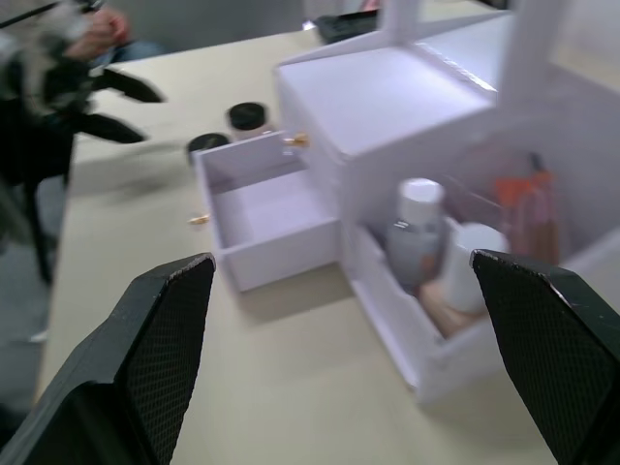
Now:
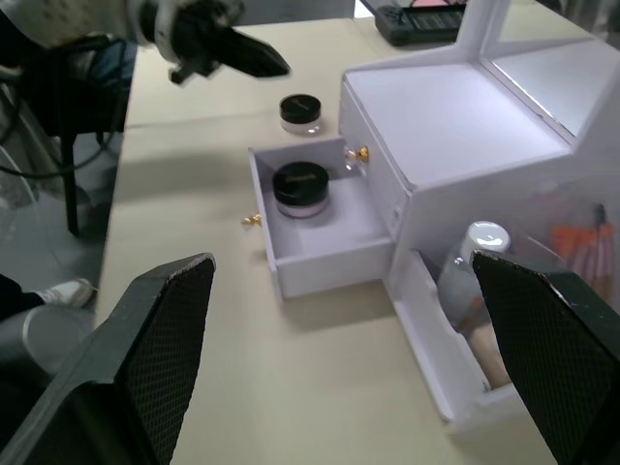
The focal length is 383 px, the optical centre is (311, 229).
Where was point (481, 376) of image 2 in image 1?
[433, 330]
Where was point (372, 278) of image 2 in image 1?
[327, 261]
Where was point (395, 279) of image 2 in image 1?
[349, 257]
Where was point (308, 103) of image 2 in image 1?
[254, 109]
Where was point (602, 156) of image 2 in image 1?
[522, 106]
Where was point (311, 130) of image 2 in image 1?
[260, 134]
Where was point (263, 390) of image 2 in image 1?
[224, 386]
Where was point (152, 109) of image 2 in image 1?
hidden
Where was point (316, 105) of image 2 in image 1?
[261, 110]
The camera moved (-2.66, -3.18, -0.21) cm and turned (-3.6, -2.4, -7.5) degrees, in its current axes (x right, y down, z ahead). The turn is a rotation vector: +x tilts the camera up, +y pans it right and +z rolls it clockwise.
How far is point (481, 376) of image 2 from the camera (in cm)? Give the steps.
In image 1: (433, 330)
Lens distortion: small
Without the rotation = (433, 330) rotated by (3.6, 2.4, 7.5) degrees = (436, 322)
Disparity in y = 322 - 376 = -54 px
Pixels from centre = 322 - 229 = 93 px
Depth = (focal length * move down - pixels from centre * move ahead) / disparity = (383 * (-3.18) - 93 * (-0.21)) / (-54) = (-1217.94 - (-19.53)) / (-54) = -1198.41 / (-54) = 22.2 cm
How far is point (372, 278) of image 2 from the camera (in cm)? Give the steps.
In image 1: (327, 261)
Lens distortion: small
Without the rotation = (327, 261) rotated by (3.6, 2.4, 7.5) degrees = (340, 240)
Disparity in y = 240 - 278 = -38 px
Pixels from centre = 240 - 229 = 11 px
Depth = (focal length * move down - pixels from centre * move ahead) / disparity = (383 * (-3.18) - 11 * (-0.21)) / (-38) = (-1217.94 - (-2.31)) / (-38) = -1215.63 / (-38) = 32.0 cm
